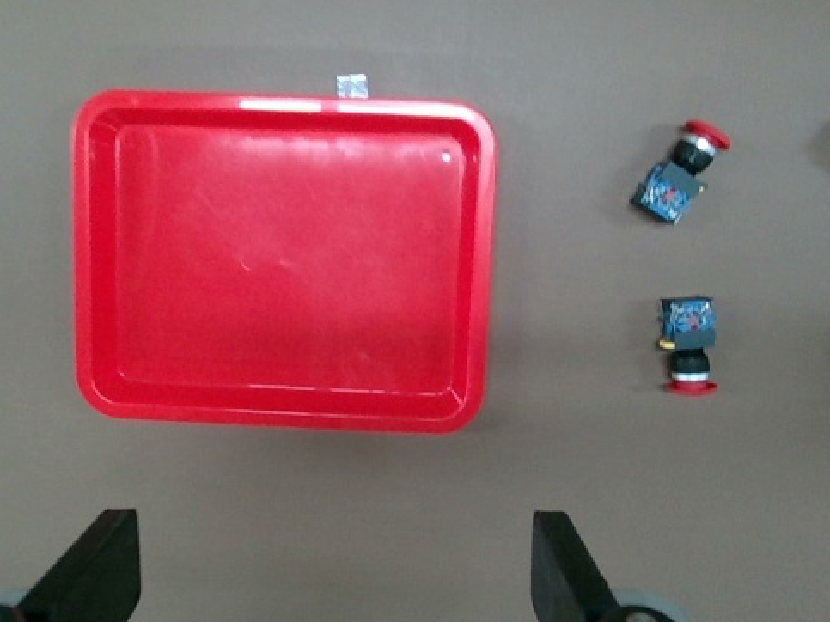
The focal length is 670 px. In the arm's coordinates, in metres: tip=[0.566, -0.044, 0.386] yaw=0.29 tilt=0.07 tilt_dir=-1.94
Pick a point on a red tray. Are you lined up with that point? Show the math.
Red tray: at (279, 258)
Where the gripper would land: (387, 281)
Gap right in the image ≈ -0.090 m
Gap up in the image ≈ 0.021 m
Image right, in the arm's axes = (cos(yaw), sin(yaw)) = (cos(0.29), sin(0.29)) = (0.958, 0.286)
Image up, in the arm's axes = (-sin(yaw), cos(yaw)) = (-0.286, 0.958)
Move = gap right × image right + gap up × image up = -0.090 × (0.958, 0.286) + 0.021 × (-0.286, 0.958) = (-0.092, -0.006) m
New position = tip + move = (0.566, -0.044) + (-0.092, -0.006) = (0.474, -0.050) m
Distance to move = √((-0.092)² + (-0.006)²) = 0.092 m
Lined up (within 0.02 m)? 0.092 ≥ 0.02, so no
